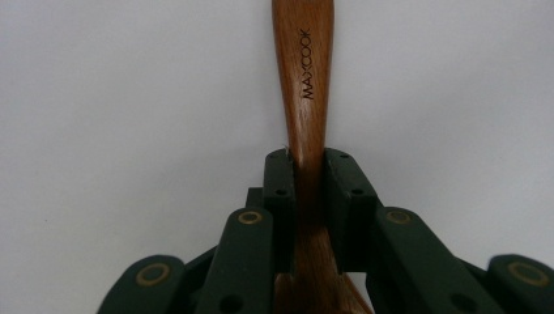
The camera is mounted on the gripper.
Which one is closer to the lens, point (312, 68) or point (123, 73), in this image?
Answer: point (312, 68)
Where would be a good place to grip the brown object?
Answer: Around its narrow part
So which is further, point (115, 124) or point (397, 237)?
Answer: point (115, 124)
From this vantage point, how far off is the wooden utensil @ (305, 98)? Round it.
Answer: 9 centimeters
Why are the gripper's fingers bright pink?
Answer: The gripper's fingers are not pink; they are very dark, almost black.
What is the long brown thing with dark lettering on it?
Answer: It looks like a wooden kitchen utensil.
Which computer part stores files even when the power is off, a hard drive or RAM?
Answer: A hard drive
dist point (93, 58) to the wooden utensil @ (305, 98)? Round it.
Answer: 9 centimeters
